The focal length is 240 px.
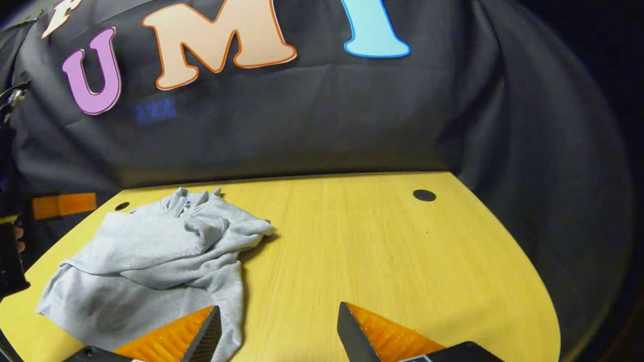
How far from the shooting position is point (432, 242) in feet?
1.162

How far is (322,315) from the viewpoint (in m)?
0.242

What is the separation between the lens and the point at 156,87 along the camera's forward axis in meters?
0.474

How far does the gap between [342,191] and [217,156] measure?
345 mm

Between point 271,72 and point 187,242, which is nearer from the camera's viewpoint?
point 187,242

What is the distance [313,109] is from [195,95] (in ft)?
0.985

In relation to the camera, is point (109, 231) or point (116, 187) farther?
point (116, 187)

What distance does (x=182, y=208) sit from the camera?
50.7 cm

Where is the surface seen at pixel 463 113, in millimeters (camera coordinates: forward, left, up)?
(533, -385, 212)

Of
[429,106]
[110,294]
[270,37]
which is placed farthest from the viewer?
[429,106]

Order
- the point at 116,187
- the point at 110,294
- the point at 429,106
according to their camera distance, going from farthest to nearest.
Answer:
1. the point at 116,187
2. the point at 429,106
3. the point at 110,294

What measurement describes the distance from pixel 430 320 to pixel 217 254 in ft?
1.010

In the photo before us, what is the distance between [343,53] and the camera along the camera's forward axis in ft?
1.604

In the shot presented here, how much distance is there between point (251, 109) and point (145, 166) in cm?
39.8

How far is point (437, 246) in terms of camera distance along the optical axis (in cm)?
34.4

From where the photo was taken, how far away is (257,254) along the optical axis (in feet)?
1.161

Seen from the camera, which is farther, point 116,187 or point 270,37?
point 116,187

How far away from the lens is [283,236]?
0.398m

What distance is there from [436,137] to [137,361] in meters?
0.671

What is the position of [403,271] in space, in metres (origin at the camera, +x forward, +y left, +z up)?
(0.303, -0.122, -0.139)

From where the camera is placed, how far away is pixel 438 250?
334mm

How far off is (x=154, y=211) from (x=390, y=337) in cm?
59.5

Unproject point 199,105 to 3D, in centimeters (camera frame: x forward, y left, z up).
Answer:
(52.4, 30.0, 23.0)
